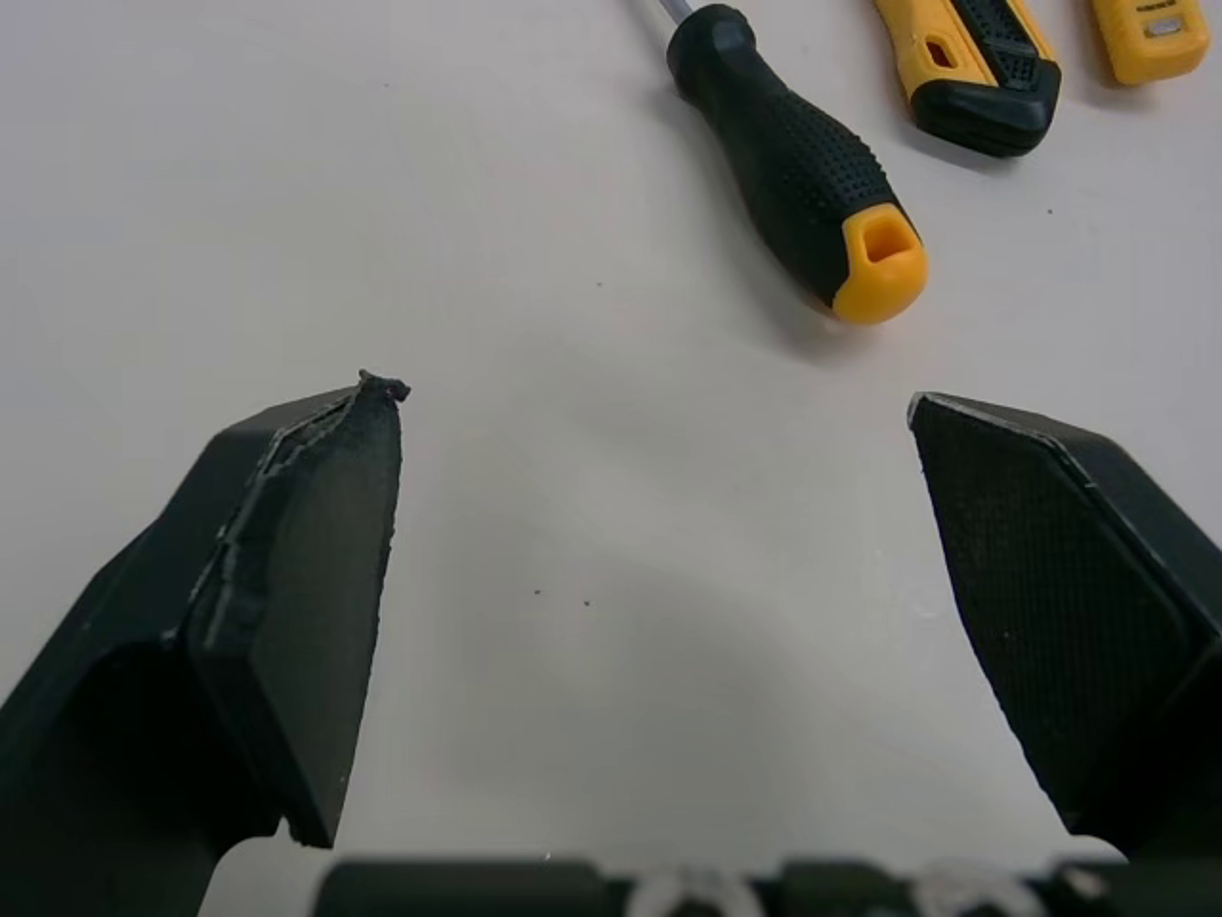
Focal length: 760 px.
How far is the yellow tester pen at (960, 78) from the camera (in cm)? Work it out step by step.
Actual size ≈ 3.9 cm
Endpoints: (902, 78), (1060, 78)
Size in the image = 1060 − 902 = 158 px
Distance = focal length × actual size / size in the image = 760 × 3.9 / 158 = 18.8 cm
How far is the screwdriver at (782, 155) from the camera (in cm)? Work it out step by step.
Actual size ≈ 2.6 cm
Endpoints: (737, 181), (838, 124)
Size in the image = √((838 − 737)² + (181 − 124)²) = 116 px
Distance = focal length × actual size / size in the image = 760 × 2.6 / 116 = 17.0 cm
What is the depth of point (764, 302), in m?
0.17
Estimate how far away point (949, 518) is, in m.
0.09
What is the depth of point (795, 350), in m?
0.16
